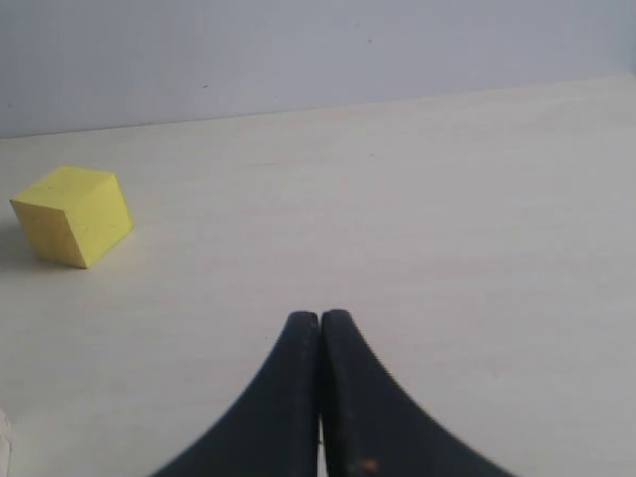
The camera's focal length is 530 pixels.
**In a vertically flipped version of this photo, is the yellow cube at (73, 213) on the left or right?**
left

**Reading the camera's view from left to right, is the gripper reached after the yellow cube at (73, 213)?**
yes

